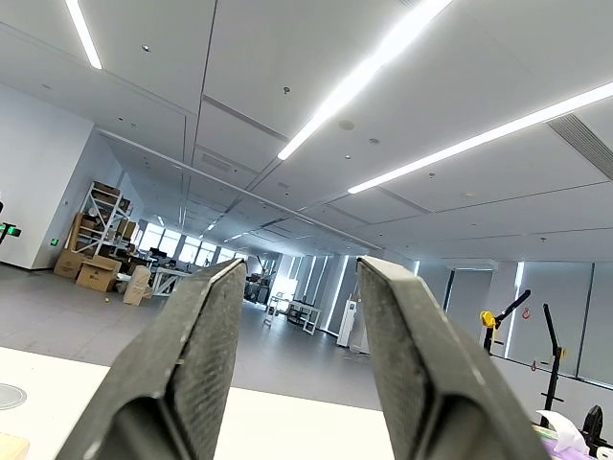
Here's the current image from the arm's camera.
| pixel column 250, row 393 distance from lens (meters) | 0.485 |
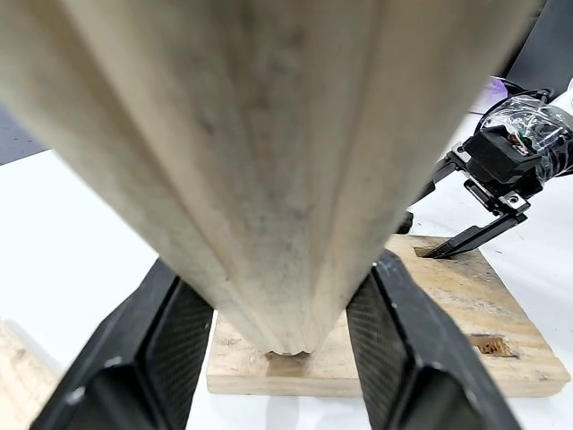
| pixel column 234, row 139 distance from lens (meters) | 0.036 |
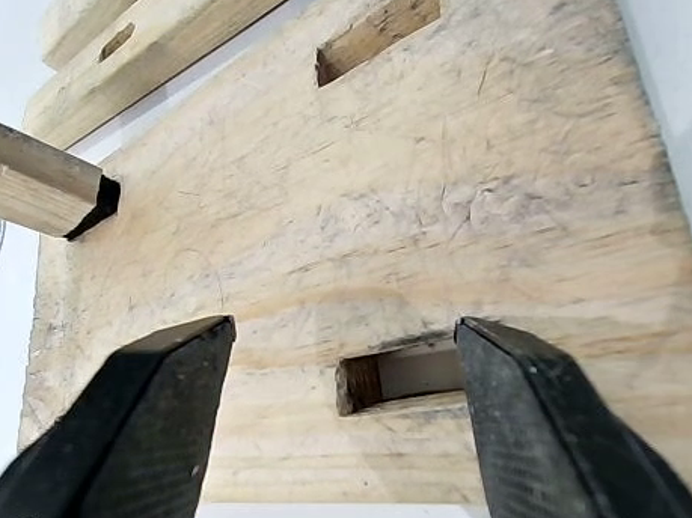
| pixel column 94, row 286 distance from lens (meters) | 0.195 |
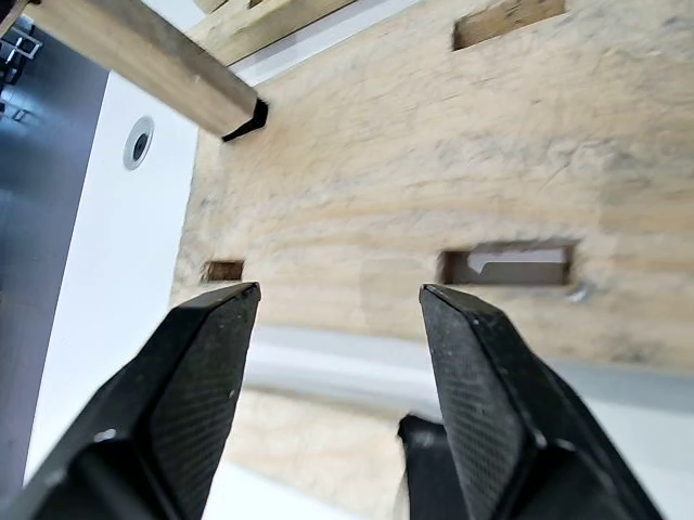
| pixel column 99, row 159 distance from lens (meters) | 0.374 |
